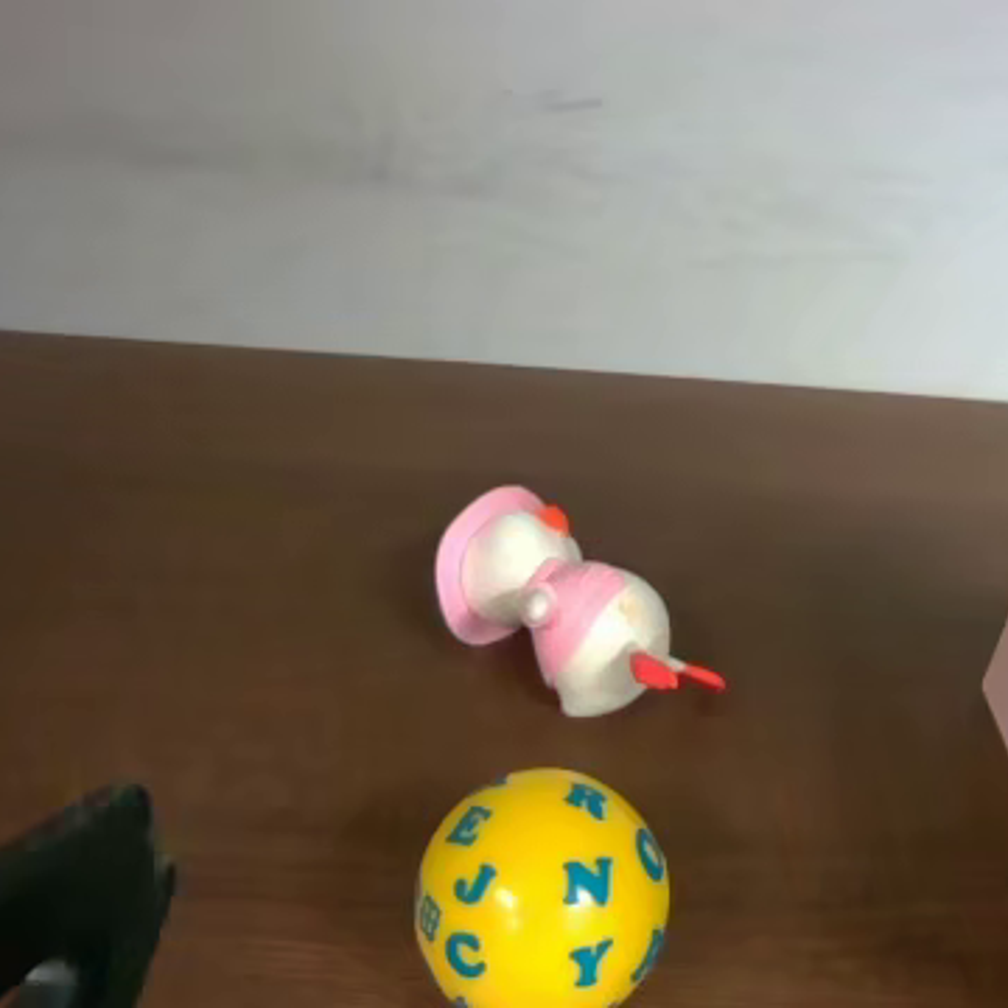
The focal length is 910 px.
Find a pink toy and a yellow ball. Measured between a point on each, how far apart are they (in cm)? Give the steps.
Pink toy: pixel (519, 578), depth ≈ 35.0 cm
Yellow ball: pixel (541, 883), depth ≈ 22.3 cm
Offset across the image ≈ 6.7 cm
Depth offset = 35.0 − 22.3 = 12.7 cm
Distance = √(offset across the image² + depth offset²) = √(6.7² + 12.7²) = 14.4 cm
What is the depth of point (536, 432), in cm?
53.7
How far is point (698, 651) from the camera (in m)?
0.381
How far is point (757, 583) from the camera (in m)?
0.425
